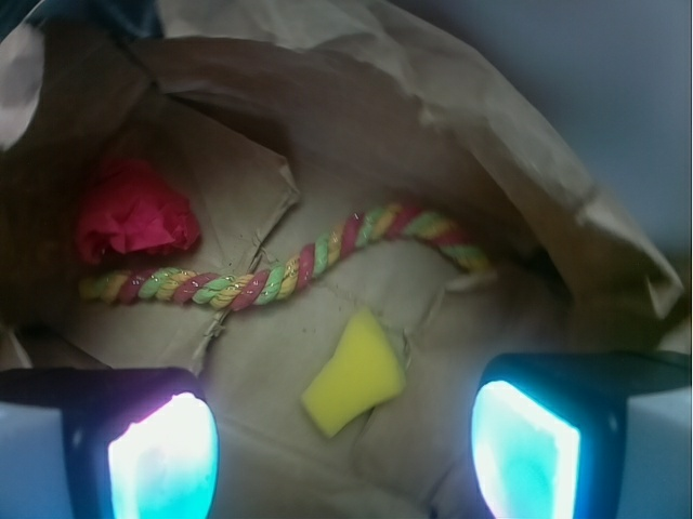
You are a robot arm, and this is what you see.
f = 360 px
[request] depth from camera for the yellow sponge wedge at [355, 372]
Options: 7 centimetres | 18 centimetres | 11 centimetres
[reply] 18 centimetres
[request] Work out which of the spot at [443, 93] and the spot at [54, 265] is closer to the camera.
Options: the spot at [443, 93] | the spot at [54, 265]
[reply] the spot at [443, 93]
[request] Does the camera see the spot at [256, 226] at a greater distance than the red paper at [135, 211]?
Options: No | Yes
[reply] Yes
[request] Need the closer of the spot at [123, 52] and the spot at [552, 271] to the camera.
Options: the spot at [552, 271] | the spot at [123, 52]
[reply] the spot at [123, 52]
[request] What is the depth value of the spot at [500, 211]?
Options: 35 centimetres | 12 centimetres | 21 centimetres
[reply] 21 centimetres
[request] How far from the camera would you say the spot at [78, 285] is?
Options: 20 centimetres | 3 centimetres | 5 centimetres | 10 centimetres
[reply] 20 centimetres
